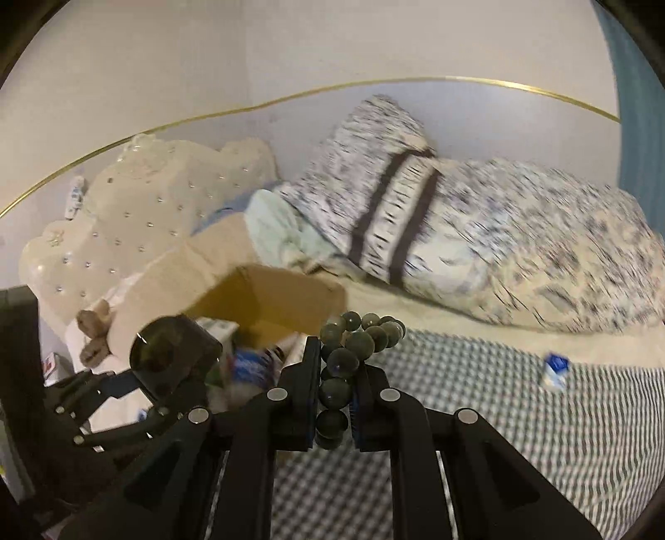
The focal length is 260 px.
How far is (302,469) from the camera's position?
0.957 feet

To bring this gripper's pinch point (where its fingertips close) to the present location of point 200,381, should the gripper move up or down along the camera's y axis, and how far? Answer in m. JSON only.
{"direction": "down", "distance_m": 0.036}

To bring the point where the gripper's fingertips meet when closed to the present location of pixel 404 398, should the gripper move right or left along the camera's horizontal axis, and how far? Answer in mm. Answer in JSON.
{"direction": "right", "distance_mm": 21}

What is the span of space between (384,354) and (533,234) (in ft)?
1.32

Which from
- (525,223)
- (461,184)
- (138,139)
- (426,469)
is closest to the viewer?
(426,469)

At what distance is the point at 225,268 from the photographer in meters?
0.59

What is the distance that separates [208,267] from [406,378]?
50.9 centimetres

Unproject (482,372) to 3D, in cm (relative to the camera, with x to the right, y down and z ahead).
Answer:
(26.5, 16.5, 37.7)

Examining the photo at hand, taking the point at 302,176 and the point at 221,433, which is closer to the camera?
the point at 221,433

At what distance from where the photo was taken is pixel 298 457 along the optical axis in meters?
0.31

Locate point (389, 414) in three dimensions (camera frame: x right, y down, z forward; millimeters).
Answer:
(17, 41, 68)

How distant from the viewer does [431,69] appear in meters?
0.80

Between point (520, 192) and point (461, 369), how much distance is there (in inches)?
17.54

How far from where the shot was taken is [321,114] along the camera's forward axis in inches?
47.04

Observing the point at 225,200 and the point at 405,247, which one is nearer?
the point at 405,247

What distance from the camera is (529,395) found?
0.31m

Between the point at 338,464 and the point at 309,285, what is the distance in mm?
290

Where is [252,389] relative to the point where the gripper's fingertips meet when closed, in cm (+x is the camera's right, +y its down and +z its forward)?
(-11.6, 12.2, 20.2)

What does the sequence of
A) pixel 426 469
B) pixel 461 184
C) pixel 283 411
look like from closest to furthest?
pixel 426 469
pixel 283 411
pixel 461 184

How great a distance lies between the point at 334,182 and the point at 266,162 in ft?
3.29

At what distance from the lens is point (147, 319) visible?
44.3 centimetres

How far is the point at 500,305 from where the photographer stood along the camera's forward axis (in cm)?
42.1

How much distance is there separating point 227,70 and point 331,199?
55.62 inches

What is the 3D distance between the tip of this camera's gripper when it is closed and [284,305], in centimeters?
37.7

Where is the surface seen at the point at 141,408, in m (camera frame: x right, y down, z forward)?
(-0.383, 0.259, 0.357)

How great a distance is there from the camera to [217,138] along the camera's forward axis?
1.21 meters

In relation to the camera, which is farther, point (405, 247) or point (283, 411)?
point (405, 247)
